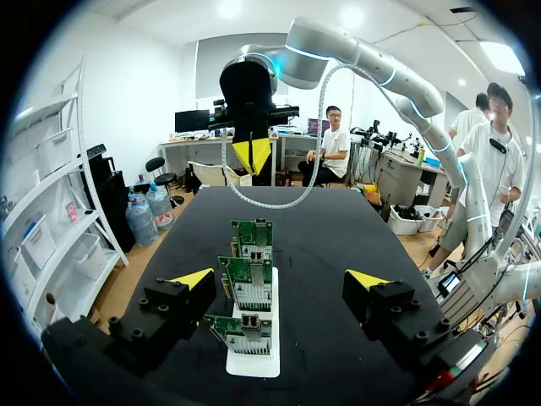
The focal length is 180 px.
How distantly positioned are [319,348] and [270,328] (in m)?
0.151

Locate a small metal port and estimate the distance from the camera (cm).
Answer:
(253,320), 12.6 cm

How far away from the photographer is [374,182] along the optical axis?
2.039m

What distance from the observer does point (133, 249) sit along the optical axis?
127.1 centimetres

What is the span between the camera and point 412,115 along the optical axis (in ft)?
1.270

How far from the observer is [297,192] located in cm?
69.3

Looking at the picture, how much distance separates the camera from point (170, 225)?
1.633 metres

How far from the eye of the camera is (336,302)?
291 millimetres

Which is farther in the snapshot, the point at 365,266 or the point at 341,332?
the point at 365,266

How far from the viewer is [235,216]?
1.760 feet

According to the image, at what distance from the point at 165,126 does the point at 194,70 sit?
1.189 meters

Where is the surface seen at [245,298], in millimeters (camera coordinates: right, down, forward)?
(-48, 131, 229)

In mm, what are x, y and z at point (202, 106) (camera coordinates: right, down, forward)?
(-1370, -1794, 2622)

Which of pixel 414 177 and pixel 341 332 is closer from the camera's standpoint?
pixel 341 332

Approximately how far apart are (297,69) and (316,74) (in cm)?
4.2

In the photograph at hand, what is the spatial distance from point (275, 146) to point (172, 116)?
76.34 inches

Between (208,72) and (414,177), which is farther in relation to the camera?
(208,72)

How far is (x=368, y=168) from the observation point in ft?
7.327
